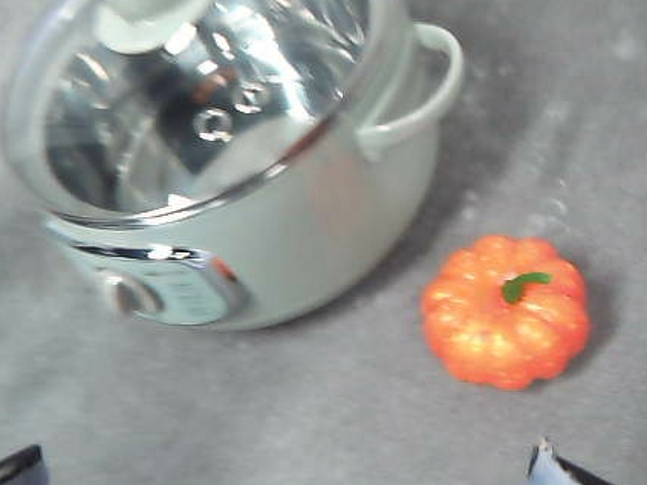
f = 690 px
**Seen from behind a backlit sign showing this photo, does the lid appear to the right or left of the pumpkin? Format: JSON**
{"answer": "right"}

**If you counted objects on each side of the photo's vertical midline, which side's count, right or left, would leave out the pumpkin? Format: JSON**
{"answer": "left"}

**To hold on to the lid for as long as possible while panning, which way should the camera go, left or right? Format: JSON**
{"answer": "left"}

